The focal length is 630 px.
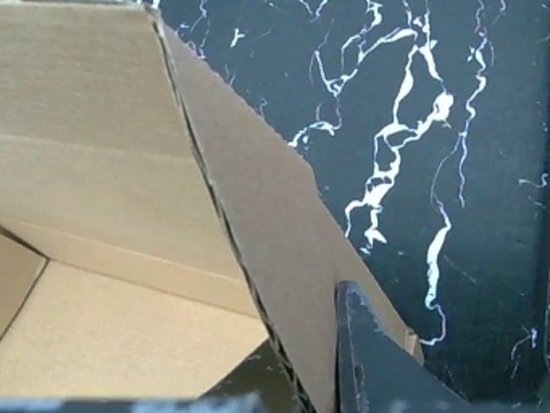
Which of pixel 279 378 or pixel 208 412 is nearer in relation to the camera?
pixel 208 412

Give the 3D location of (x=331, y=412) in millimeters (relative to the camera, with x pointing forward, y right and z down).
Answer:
(85, 8, 28)

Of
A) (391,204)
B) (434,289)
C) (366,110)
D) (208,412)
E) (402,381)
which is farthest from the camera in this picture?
(366,110)

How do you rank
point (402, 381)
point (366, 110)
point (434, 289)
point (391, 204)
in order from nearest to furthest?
point (402, 381)
point (434, 289)
point (391, 204)
point (366, 110)

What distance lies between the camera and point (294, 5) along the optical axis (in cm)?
45.5

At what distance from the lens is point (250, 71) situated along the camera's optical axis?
1.447 feet

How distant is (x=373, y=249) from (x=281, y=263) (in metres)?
0.260

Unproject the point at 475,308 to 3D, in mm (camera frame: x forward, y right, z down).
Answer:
(331, 108, 55)

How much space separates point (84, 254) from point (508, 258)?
231mm

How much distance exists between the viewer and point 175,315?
36.7 centimetres

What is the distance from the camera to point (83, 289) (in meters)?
0.391

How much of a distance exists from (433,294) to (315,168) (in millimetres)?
109

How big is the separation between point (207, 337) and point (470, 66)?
0.763 ft

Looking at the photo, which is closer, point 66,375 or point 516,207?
point 516,207

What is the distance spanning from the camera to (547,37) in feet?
1.272

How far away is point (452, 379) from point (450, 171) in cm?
12.2

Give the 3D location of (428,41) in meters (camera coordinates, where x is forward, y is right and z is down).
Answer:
(0.411, 0.102, -0.110)

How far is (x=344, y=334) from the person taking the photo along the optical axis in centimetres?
10.8

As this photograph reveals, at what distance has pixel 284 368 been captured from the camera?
90 mm

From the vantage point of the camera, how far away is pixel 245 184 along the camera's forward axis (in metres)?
0.104

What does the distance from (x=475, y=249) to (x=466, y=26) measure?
0.157 metres

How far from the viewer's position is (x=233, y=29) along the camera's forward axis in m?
0.461

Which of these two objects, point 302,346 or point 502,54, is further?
point 502,54
